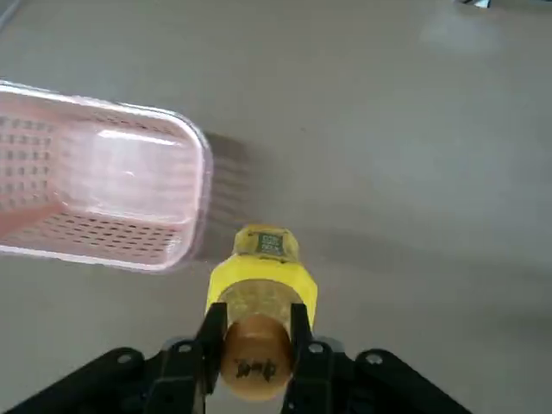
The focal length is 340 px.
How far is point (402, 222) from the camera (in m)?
0.618
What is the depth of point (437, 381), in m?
0.679
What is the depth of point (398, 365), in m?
0.100
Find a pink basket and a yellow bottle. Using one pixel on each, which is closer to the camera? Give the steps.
Pink basket: at (104, 180), depth ~ 55.6 cm
Yellow bottle: at (263, 278), depth ~ 18.0 cm
Depths: 18.0 < 55.6
Closer to the camera: yellow bottle
